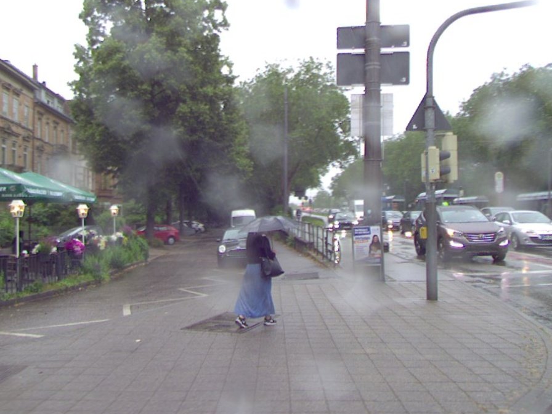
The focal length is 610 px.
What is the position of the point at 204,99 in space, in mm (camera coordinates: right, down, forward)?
(-4091, -5895, 34612)

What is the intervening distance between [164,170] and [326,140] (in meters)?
29.8

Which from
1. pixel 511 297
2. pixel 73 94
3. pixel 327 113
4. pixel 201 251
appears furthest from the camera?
pixel 327 113

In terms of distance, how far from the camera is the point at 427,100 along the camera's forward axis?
11796 millimetres

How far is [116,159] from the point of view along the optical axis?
3565cm

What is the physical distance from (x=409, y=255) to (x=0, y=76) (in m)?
36.4

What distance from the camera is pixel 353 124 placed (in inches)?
597

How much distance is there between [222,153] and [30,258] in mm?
22371

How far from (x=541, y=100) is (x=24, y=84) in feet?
205

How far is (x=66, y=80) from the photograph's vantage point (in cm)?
3692

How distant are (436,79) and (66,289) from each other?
1003 cm

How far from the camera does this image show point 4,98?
45661 mm

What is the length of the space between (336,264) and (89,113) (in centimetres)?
2598

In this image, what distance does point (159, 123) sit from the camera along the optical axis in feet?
120

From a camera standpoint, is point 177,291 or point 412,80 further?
point 412,80

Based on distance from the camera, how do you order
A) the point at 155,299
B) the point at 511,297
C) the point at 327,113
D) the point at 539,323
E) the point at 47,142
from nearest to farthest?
the point at 539,323 → the point at 511,297 → the point at 155,299 → the point at 47,142 → the point at 327,113

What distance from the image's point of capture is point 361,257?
1446 cm

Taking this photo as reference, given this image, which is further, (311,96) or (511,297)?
(311,96)

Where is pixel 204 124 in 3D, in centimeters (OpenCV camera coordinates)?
(-406, -450, 3435)

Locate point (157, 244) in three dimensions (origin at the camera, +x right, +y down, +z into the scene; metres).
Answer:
(-7.29, 2.23, 36.82)

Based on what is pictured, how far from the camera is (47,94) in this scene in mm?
57720

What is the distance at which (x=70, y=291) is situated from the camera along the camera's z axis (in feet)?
50.1

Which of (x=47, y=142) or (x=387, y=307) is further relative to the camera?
(x=47, y=142)
